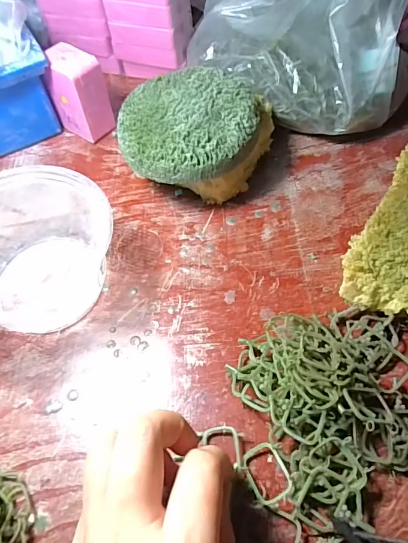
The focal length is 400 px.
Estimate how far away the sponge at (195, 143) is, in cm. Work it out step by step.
Endpoints: (117, 128), (274, 128)
Actual span ≈ 12.5 cm
Apparent span = 274 − 117 = 157 px
Distance from the camera = focal length × actual span / apparent span = 400 × 12.5 / 157 = 31.8 cm
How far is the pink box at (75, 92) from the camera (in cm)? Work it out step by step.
Endpoints: (60, 42), (97, 141)
Actual span ≈ 9.3 cm
Apparent span = √((97 − 60)² + (141 − 42)²) = 106 px
Distance from the camera = focal length × actual span / apparent span = 400 × 9.3 / 106 = 35.1 cm
